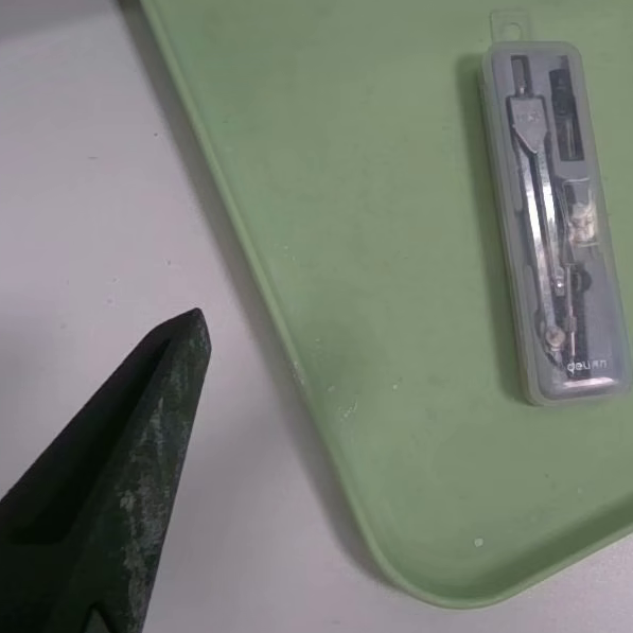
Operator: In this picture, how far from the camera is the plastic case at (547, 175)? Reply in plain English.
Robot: The plastic case at (547, 175) is at a depth of 229 mm.
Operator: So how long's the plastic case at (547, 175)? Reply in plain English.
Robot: At its longest, the plastic case at (547, 175) measures roughly 123 mm.
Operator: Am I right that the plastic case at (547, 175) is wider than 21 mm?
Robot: Yes
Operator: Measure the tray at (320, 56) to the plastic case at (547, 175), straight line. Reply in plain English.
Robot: The distance of the tray at (320, 56) from the plastic case at (547, 175) is about 87 mm.
